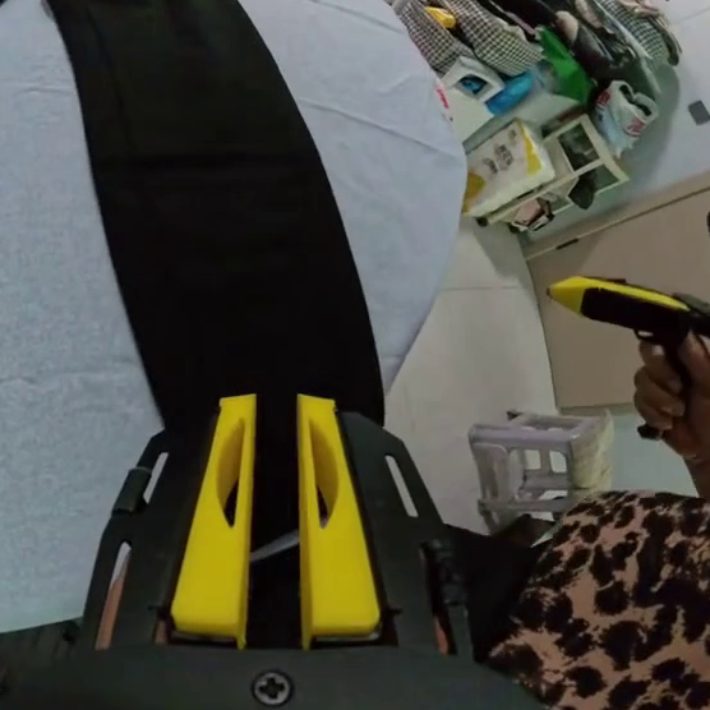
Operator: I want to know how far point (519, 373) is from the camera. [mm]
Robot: ~1672 mm
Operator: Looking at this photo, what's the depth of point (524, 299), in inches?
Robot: ~71.5 in
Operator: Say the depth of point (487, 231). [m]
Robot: ~1.705 m
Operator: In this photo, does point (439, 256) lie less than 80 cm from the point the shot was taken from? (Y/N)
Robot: Y
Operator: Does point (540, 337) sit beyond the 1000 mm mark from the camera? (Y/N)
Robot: Y
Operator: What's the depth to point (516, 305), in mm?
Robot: ~1752 mm
